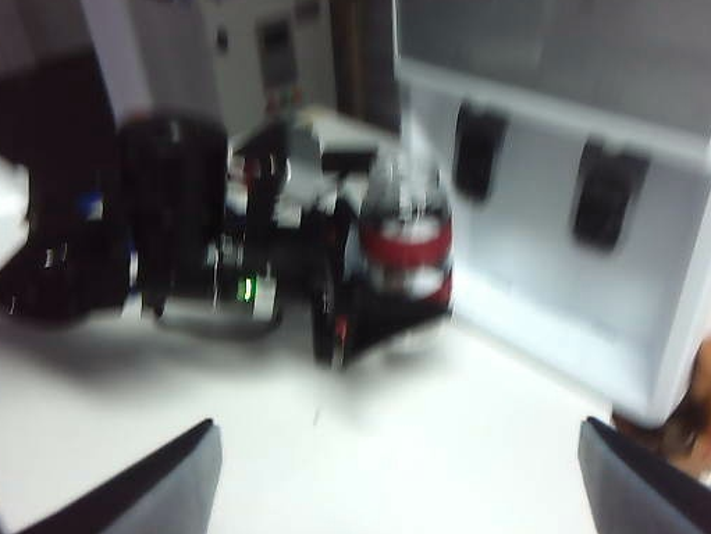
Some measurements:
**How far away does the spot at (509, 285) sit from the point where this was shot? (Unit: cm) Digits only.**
57.1

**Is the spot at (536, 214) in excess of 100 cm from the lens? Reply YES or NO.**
NO

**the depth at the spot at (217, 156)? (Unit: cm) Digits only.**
38.8

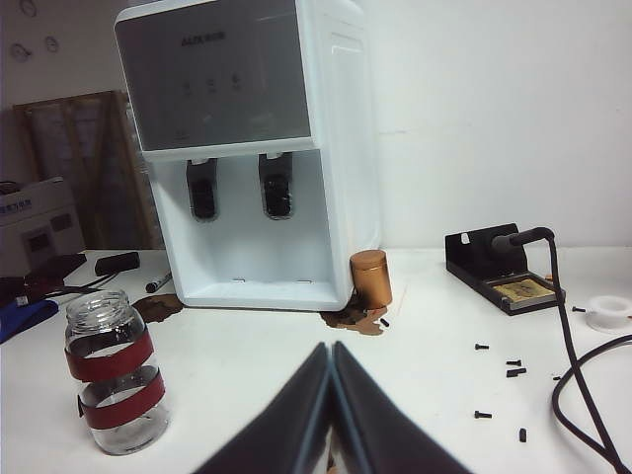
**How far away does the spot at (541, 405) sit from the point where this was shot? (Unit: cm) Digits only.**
38.3

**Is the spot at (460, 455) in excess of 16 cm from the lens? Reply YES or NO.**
YES

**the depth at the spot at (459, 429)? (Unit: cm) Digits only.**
36.9

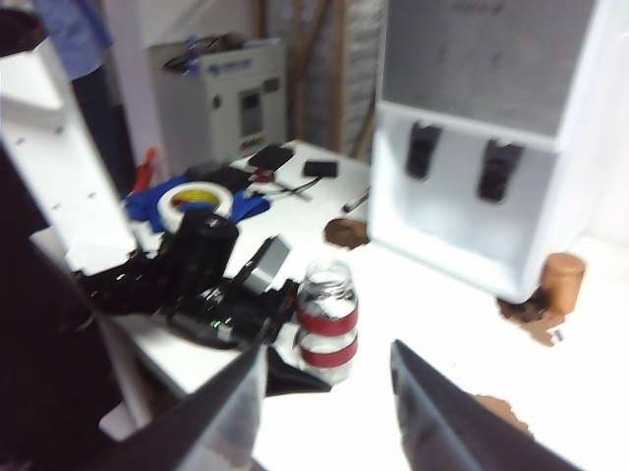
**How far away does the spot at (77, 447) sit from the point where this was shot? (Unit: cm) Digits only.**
125.1

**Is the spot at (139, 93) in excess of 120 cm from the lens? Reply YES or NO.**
YES

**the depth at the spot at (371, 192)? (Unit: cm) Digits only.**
68.1

